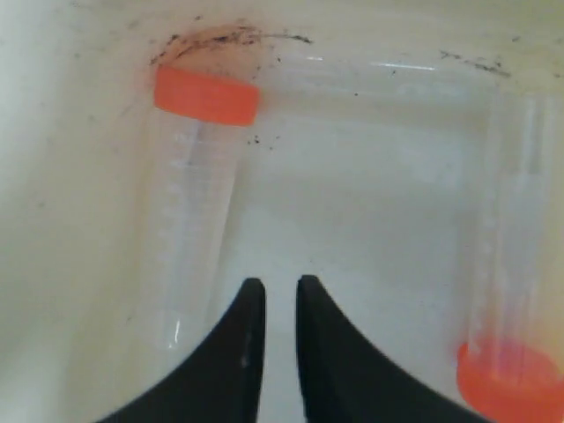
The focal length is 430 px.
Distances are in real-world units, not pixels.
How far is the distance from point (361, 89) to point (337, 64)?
13mm

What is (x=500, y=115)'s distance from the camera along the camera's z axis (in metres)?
0.148

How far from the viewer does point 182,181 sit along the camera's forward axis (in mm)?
179

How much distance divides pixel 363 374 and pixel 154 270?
0.136 meters

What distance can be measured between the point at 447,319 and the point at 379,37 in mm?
107

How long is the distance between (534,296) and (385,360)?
109 mm

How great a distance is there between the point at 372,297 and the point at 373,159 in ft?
0.178

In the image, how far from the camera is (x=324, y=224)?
0.553 ft

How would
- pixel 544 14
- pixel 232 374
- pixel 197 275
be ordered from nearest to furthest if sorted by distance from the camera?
pixel 232 374, pixel 544 14, pixel 197 275

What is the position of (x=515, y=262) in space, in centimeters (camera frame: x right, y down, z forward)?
(8.4, 2.5, 15.7)

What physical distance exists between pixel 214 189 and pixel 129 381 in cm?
10.1

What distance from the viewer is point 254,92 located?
0.164m

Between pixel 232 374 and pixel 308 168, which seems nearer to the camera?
pixel 232 374

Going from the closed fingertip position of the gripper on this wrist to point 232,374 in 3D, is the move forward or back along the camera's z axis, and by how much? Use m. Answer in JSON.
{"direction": "back", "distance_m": 0.049}

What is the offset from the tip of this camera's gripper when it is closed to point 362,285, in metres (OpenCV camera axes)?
(0.033, 0.004, 0.050)

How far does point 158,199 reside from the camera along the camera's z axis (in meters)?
0.183

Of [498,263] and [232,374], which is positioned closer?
[232,374]

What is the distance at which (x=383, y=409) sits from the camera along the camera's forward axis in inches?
2.43

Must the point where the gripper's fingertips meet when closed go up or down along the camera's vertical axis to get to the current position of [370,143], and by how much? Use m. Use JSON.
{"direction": "up", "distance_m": 0.050}

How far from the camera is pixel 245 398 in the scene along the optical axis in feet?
0.239

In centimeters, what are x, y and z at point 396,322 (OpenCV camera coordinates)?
(4.5, 5.0, 17.1)

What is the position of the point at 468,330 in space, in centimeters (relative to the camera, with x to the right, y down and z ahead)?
(7.1, 5.2, 16.6)

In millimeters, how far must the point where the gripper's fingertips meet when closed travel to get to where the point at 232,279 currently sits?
65

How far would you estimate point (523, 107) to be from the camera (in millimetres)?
147

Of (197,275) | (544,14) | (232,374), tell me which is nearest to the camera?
(232,374)

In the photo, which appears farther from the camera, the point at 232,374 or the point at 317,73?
the point at 317,73

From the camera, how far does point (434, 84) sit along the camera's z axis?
0.151 meters
